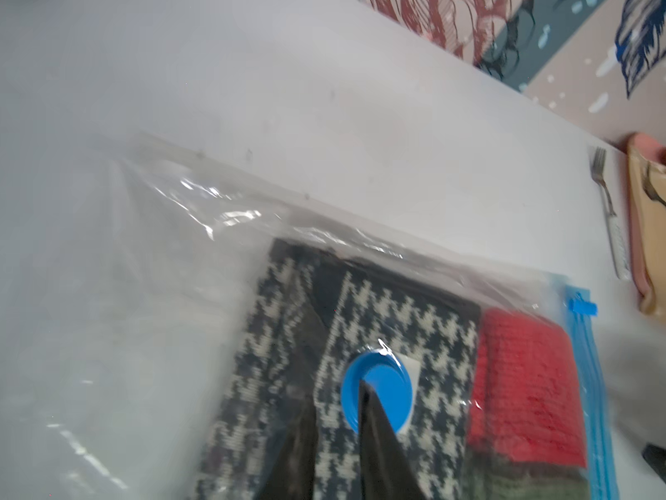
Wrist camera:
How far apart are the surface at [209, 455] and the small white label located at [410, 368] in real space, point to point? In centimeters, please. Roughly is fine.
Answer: Taking depth into account, the surface at [209, 455] and the small white label located at [410, 368] are 15 centimeters apart.
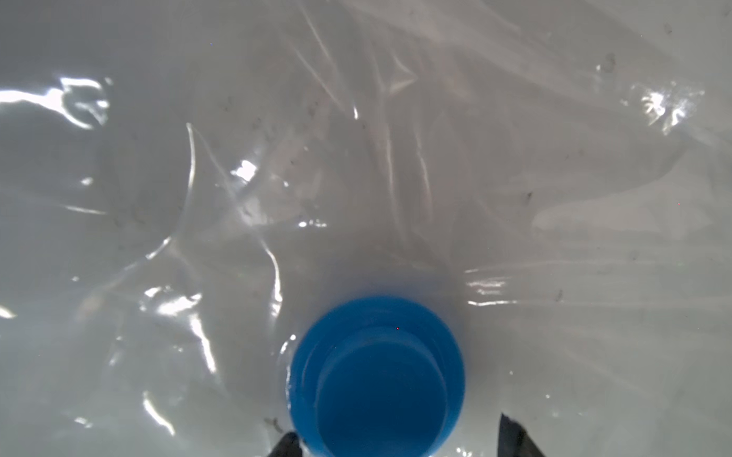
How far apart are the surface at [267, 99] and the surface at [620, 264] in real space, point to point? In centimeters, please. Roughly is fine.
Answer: Taking depth into account, the surface at [267, 99] and the surface at [620, 264] are 12 centimeters apart.
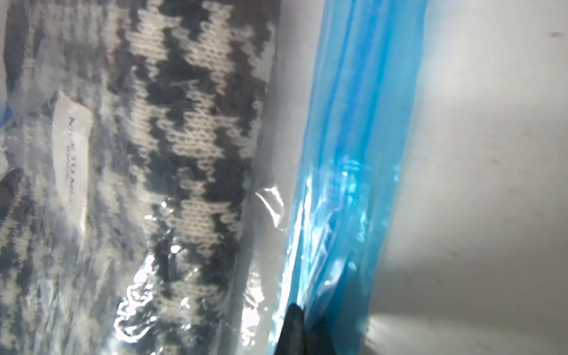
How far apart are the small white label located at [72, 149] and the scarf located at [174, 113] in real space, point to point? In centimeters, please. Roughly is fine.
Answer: Taking depth into account, the small white label located at [72, 149] and the scarf located at [174, 113] are 6 centimeters apart.
